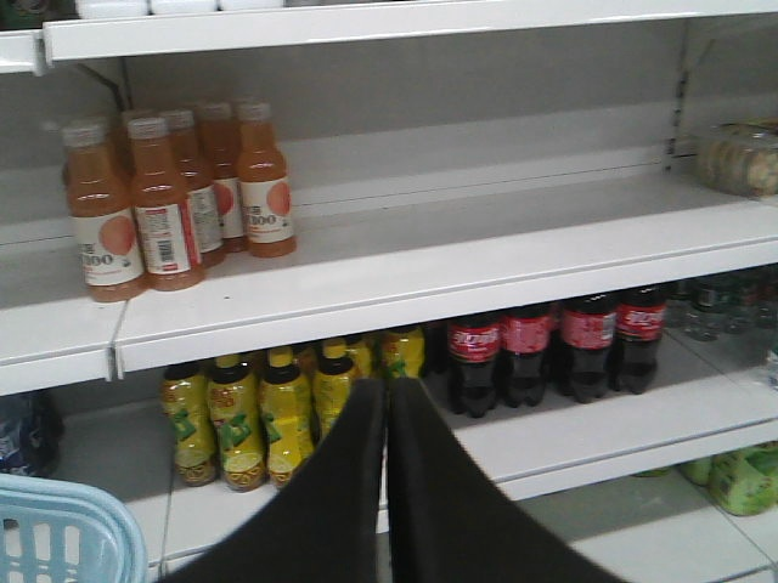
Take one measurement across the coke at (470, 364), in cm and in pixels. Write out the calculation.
Real size ≈ 6.3 cm
Edges: (451, 364), (494, 364)
Size in the image = 494 − 451 = 43 px
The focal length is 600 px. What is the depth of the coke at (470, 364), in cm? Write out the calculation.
Distance from the camera = focal length × real size ÷ size in the image = 600 × 6.3 ÷ 43 = 87.9 cm
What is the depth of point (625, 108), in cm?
102.6
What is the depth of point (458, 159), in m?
0.99
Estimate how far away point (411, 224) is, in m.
0.90
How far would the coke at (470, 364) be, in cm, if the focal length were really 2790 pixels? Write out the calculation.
Distance from the camera = focal length × real size ÷ size in the image = 2790 × 6.3 ÷ 43 = 408.8 cm
